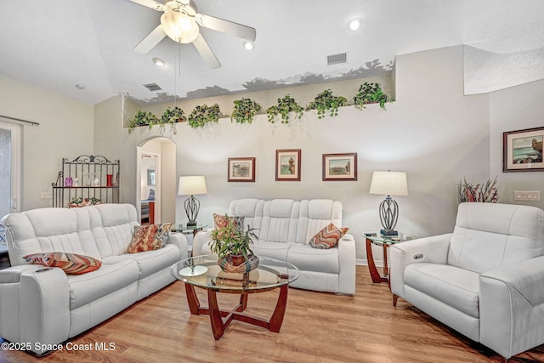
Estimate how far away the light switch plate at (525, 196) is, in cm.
292.0
